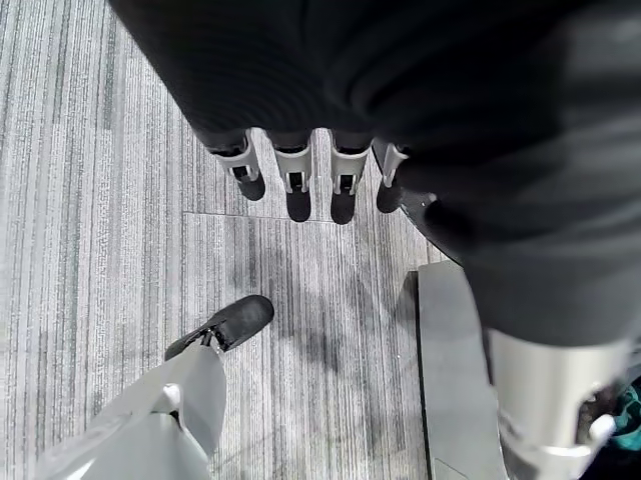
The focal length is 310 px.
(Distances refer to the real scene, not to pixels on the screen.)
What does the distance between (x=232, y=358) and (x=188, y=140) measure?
372 mm

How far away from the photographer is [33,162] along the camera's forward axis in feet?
1.513

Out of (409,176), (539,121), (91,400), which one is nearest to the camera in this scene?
(539,121)

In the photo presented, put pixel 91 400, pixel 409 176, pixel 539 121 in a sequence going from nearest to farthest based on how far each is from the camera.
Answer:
1. pixel 539 121
2. pixel 409 176
3. pixel 91 400

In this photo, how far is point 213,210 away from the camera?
1.737 feet

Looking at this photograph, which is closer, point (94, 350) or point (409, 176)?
point (409, 176)

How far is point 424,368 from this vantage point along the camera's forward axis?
620 mm

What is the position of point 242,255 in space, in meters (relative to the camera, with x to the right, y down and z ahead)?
(-0.144, -0.005, 0.536)

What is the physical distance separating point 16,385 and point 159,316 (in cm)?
19.6

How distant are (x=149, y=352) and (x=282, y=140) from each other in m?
0.488

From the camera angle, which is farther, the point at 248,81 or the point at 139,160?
the point at 139,160

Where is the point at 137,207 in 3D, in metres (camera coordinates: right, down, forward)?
(-0.299, -0.081, 0.498)

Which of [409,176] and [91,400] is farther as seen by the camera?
[91,400]

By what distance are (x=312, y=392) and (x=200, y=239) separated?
326 millimetres

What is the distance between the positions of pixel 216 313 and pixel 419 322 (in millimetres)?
383

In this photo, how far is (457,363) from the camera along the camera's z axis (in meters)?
0.570

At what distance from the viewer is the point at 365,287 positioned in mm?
595

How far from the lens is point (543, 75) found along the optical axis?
4.1 cm

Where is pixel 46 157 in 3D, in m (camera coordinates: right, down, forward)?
(-0.418, -0.151, 0.467)

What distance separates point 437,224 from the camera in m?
0.069

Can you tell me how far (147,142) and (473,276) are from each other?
1.909 ft

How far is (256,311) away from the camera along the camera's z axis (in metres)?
0.531

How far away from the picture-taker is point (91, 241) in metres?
0.475
